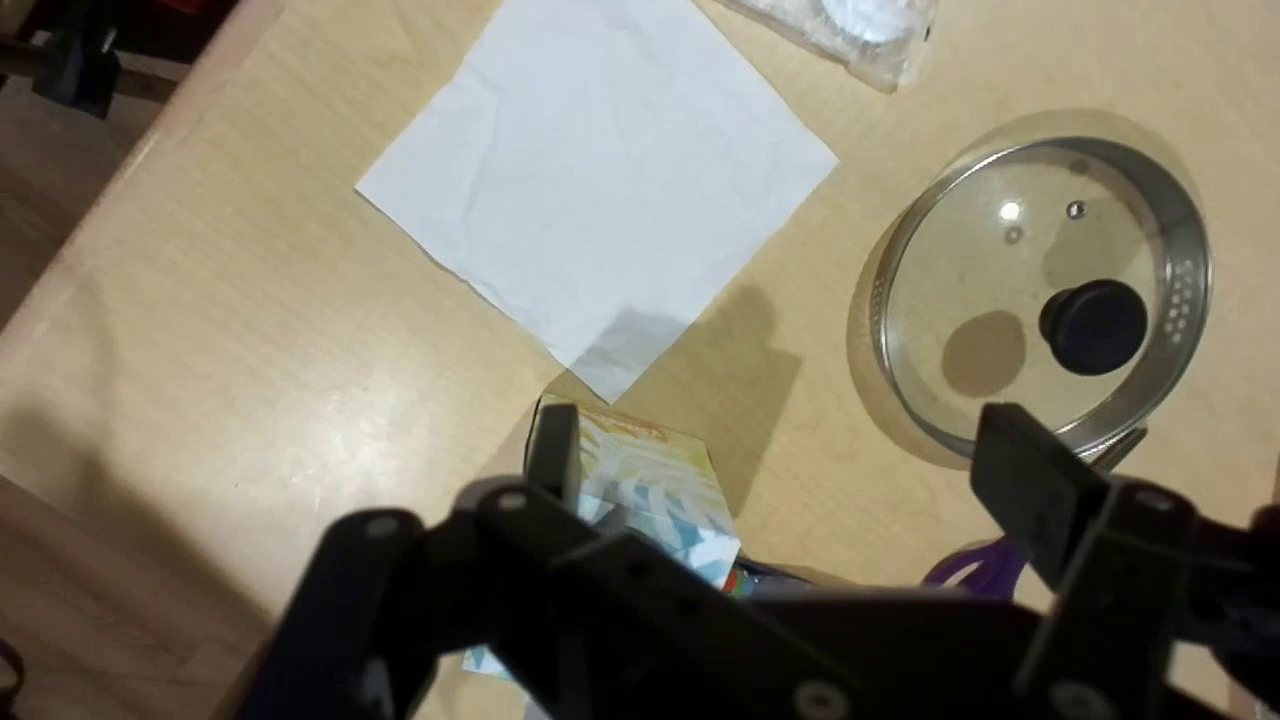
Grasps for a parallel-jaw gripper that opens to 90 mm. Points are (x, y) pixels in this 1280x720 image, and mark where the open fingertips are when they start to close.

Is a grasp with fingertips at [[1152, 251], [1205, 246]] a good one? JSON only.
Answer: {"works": true}

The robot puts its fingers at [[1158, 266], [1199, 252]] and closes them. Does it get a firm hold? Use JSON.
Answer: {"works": true}

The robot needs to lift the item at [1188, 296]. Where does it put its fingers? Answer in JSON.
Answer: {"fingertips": [[1136, 273], [1216, 214]]}

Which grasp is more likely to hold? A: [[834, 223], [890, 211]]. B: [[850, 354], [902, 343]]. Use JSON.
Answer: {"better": "B", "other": "misses"}

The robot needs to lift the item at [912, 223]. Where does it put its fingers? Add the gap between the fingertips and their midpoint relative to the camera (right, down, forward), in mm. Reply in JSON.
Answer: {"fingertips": [[853, 338], [893, 330]], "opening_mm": 26, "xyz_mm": [146, -18, 468]}

